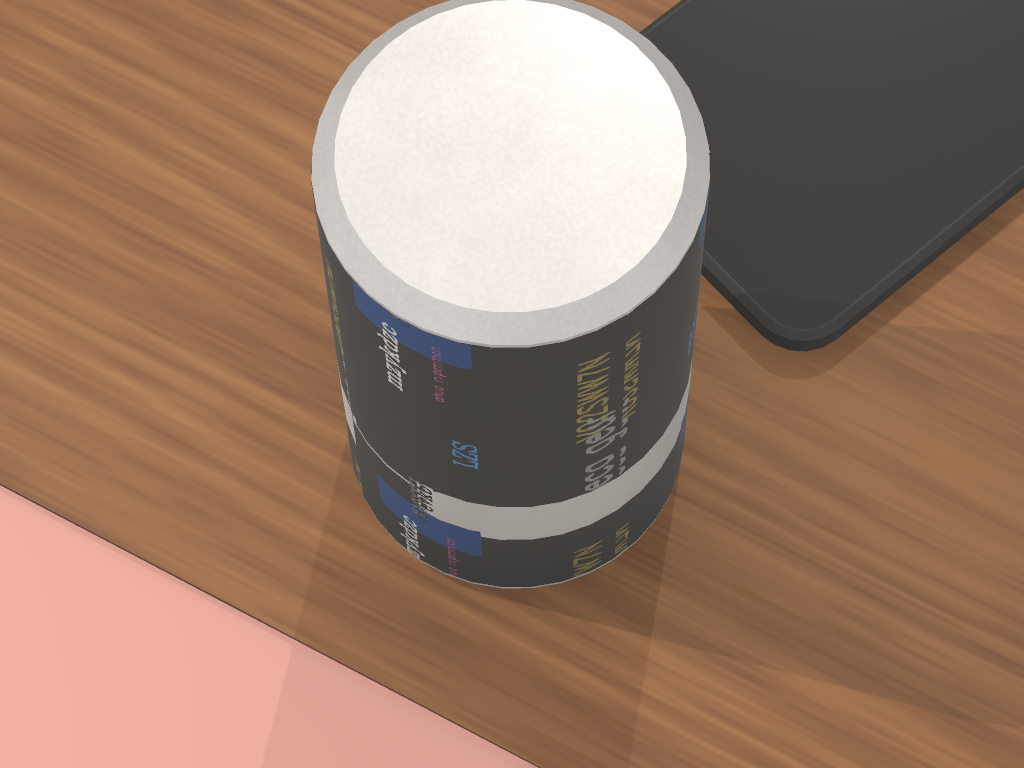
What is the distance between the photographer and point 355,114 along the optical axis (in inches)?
20.99

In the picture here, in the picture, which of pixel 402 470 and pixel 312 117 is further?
pixel 312 117

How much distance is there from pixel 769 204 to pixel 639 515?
0.077 metres

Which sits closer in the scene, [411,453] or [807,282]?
[411,453]

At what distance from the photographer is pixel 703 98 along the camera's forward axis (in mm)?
663

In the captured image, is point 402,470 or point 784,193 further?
point 784,193

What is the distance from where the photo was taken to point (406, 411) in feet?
1.835

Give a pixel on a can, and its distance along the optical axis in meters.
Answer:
[513,282], 0.521 meters

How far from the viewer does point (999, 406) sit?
2.112 feet

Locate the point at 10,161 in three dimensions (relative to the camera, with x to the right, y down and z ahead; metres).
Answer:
(-0.104, -0.046, 0.668)

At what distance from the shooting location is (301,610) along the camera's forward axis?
2.060 ft

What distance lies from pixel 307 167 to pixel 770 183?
96mm

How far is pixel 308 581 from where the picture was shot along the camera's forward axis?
63.0 centimetres

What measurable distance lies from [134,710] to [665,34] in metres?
0.178

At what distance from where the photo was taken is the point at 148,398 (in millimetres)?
646

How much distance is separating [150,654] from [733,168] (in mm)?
153

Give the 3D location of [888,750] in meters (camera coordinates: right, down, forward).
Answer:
(0.072, 0.070, 0.615)

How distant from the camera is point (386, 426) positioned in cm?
57.4
